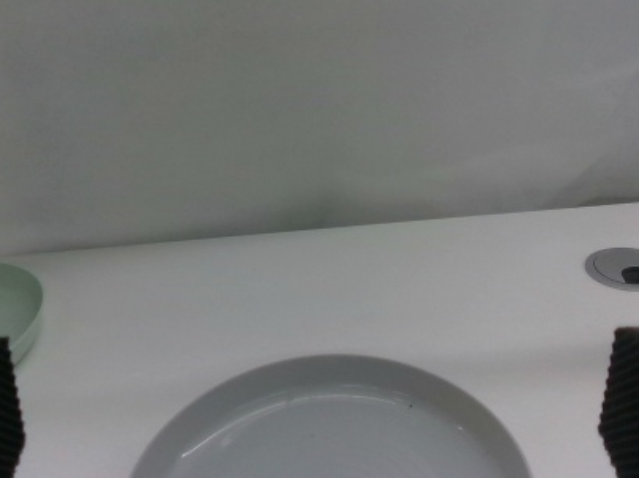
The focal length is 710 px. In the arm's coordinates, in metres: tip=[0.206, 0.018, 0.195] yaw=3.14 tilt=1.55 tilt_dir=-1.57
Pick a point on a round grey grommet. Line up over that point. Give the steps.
Round grey grommet: pixel (630, 268)
Spot straight below the gripper: below the picture
Error right in the picture ~ 0.217 m
Error up in the picture ~ 0.349 m
Picture right, in the arm's axes = (cos(yaw), sin(yaw)) = (cos(3.14), sin(3.14)) = (-1.000, 0.002)
Picture up, in the arm's axes = (-sin(yaw), cos(yaw)) = (-0.002, -1.000)
Move = error right * picture right + error up * picture up = 0.217 * (-1.000, 0.002) + 0.349 * (-0.002, -1.000) = (-0.218, -0.349) m
New position = tip + move = (0.206, 0.018) + (-0.218, -0.349) = (-0.012, -0.331) m
Distance to move = sqrt((-0.218)**2 + (-0.349)**2) = 0.411 m
Already lined up (within 0.02 m)? 0.411 >= 0.02, so no
